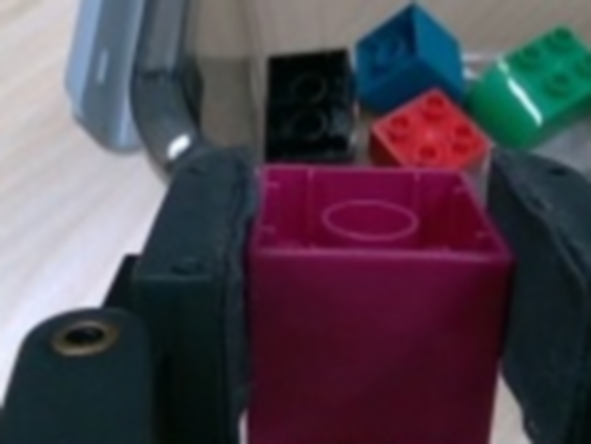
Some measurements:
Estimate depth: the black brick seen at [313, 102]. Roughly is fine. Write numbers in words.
Thirty centimetres.
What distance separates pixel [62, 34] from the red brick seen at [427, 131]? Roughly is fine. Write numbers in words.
Seventeen centimetres.
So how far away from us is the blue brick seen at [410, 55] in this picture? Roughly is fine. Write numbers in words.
Thirty centimetres.
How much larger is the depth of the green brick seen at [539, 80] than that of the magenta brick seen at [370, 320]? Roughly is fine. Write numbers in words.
Twenty centimetres.
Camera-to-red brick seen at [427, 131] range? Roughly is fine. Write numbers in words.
Twenty-eight centimetres.
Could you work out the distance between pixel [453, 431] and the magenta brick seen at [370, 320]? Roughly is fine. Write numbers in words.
Two centimetres.
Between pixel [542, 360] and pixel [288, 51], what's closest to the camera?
Pixel [542, 360].
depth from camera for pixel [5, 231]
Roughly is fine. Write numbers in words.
Thirty centimetres.
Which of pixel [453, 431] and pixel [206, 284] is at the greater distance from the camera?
Pixel [453, 431].
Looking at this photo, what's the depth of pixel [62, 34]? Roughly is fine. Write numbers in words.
Thirty-five centimetres.
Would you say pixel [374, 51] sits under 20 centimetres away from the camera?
Nope.
